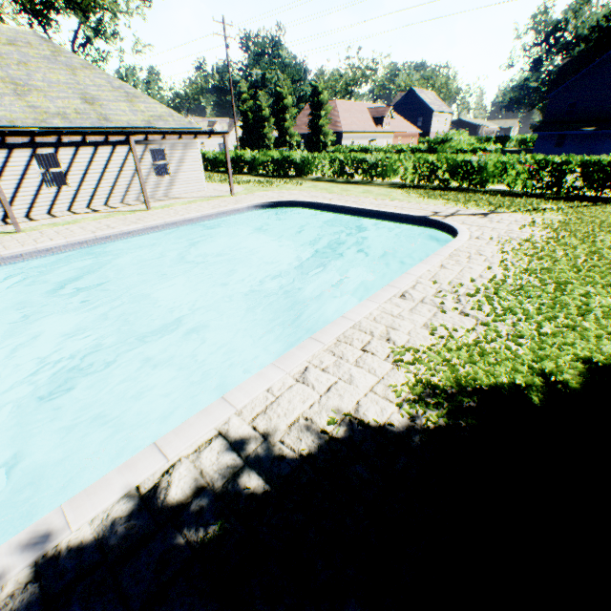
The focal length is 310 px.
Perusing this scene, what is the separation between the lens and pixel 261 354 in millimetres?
8734

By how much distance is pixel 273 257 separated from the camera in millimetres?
16938

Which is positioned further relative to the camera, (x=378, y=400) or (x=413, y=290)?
(x=413, y=290)

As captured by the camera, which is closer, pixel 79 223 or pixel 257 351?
pixel 257 351

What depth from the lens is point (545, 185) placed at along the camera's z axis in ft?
51.0

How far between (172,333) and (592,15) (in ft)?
330

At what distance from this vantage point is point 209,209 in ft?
46.4

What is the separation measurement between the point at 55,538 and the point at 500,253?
962cm

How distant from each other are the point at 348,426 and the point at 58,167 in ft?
58.3

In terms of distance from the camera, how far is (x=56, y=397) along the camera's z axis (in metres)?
7.09

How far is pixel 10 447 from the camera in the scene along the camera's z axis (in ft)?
19.3

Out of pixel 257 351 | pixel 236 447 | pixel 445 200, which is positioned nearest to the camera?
pixel 236 447

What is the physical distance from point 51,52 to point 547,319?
23.3 m

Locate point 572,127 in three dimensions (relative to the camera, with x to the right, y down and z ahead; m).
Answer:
(31.61, -21.09, 36.19)

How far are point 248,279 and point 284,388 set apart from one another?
10572 millimetres

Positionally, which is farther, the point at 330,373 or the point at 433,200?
the point at 433,200

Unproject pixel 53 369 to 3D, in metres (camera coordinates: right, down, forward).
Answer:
(-6.57, 1.68, 7.98)

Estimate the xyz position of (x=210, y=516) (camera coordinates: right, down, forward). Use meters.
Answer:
(-0.80, 1.79, 2.59)

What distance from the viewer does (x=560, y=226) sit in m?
10.1

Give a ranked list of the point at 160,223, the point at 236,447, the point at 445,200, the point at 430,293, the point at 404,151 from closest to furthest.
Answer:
1. the point at 236,447
2. the point at 430,293
3. the point at 160,223
4. the point at 445,200
5. the point at 404,151

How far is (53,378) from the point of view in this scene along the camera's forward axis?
768 cm

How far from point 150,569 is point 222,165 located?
108 ft

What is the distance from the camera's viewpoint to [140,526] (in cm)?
253
